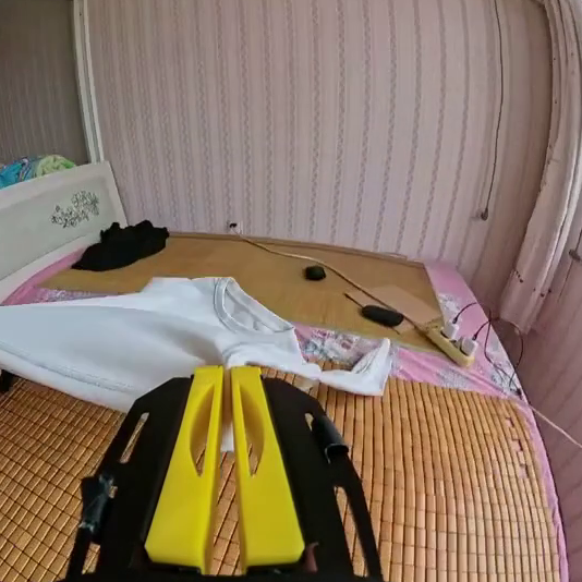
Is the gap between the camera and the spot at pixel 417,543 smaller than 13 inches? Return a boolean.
False

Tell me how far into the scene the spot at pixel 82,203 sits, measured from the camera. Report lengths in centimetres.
Approximately 165.7 centimetres

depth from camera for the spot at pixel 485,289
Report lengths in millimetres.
Approximately 1761 millimetres

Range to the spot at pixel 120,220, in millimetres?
Approximately 1983 millimetres

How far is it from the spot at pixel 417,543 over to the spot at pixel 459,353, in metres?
Approximately 0.655 metres

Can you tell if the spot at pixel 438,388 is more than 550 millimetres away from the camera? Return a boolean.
True

